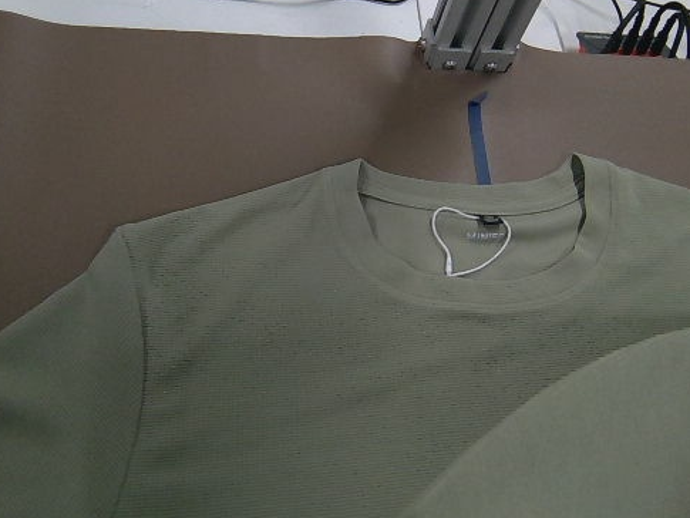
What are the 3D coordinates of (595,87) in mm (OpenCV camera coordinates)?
(198, -136, 523)

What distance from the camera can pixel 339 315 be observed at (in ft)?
1.33

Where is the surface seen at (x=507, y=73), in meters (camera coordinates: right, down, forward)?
(0.127, -0.146, 0.515)

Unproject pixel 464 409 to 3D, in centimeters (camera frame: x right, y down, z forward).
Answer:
(7.0, 8.8, 39.2)

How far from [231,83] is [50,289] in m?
0.19

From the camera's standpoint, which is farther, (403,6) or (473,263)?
(403,6)

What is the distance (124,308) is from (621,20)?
54.5cm

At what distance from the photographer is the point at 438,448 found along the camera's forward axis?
0.38 m

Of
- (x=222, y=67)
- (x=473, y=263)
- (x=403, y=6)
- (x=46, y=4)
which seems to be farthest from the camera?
(x=403, y=6)

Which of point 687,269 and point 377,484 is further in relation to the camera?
point 687,269

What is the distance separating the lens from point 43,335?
0.38m

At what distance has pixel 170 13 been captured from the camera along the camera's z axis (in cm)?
62.0

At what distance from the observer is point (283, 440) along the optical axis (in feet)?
1.21

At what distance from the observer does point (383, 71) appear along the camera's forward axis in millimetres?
497

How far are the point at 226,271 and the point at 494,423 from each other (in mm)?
184

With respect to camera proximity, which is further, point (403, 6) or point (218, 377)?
point (403, 6)

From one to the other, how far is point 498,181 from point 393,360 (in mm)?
159

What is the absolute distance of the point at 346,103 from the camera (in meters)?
0.48

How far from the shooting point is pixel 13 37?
1.510 ft

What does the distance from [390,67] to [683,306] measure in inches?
10.46

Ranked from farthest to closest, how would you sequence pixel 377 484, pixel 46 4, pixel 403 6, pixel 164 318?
pixel 403 6 → pixel 46 4 → pixel 164 318 → pixel 377 484

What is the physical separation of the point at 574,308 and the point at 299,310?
179 mm

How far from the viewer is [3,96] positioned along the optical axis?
1.444ft
